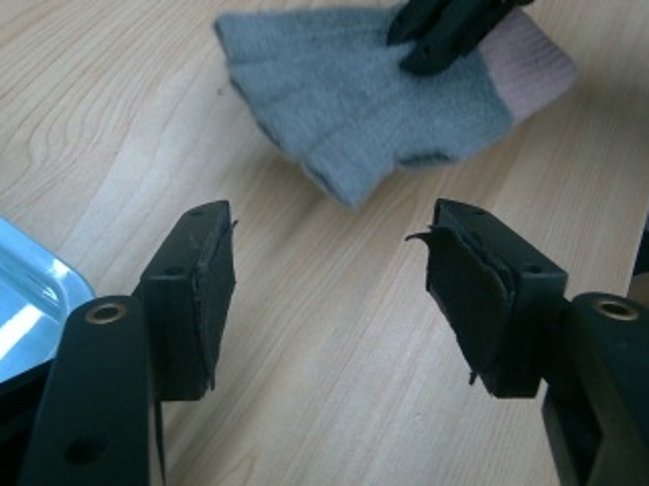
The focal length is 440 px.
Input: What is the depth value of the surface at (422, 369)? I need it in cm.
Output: 19.6 centimetres
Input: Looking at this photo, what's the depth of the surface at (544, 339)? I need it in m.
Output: 0.080 metres
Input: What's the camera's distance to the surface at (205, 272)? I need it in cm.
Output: 8.1 centimetres
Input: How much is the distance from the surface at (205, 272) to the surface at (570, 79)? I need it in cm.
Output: 20.7 centimetres
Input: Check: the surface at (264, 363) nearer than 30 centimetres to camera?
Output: yep
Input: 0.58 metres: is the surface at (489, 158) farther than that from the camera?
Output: nope
